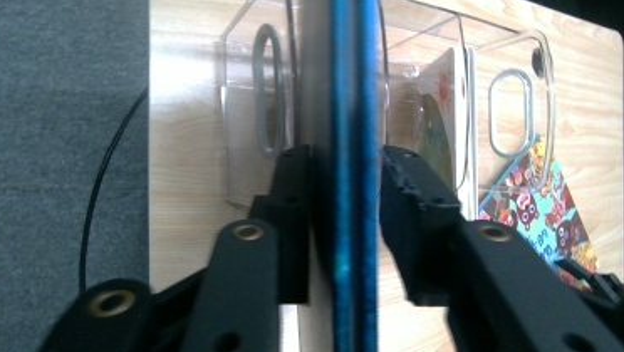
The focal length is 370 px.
Q1. So how much further back is the spot at pixel (x=542, y=104) than the spot at pixel (x=398, y=91), then?
A) 6.8 cm B) 13.5 cm
A1. B

Q2. So how much further back is the spot at pixel (x=5, y=64) than the spot at pixel (x=180, y=15), then?
A) 45.1 cm B) 23.7 cm
A2. A

Q3. So how much further back is the spot at pixel (x=522, y=212) than the spot at pixel (x=442, y=237), then?
A) 83.3 cm B) 41.5 cm
A3. B

